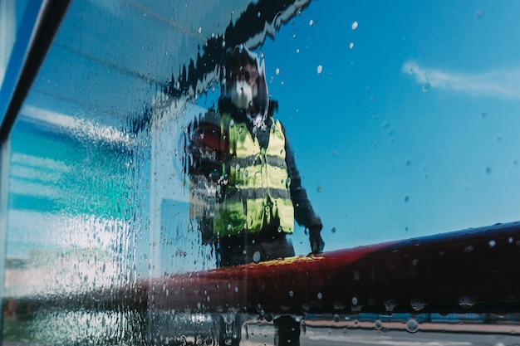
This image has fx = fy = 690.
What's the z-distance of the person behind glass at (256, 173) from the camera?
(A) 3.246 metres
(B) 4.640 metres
A
